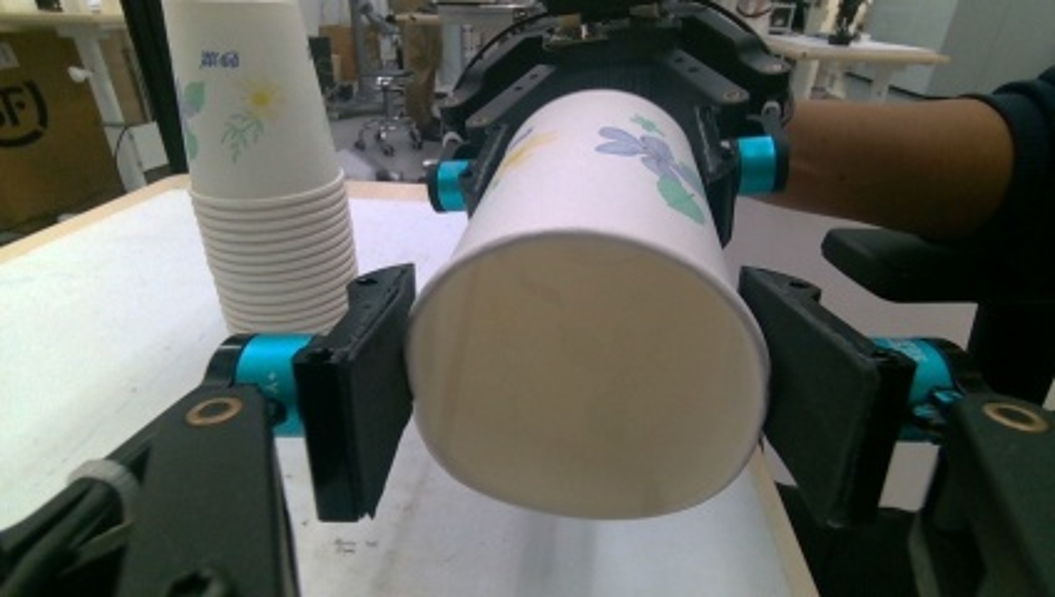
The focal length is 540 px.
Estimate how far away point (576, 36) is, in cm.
18.9
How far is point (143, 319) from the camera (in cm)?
33.9
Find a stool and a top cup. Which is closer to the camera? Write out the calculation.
Stool: at (389, 80), depth ~ 315.4 cm
Top cup: at (257, 143), depth ~ 23.3 cm
Depths: 23.3 < 315.4
Closer: top cup
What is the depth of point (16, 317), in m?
0.339
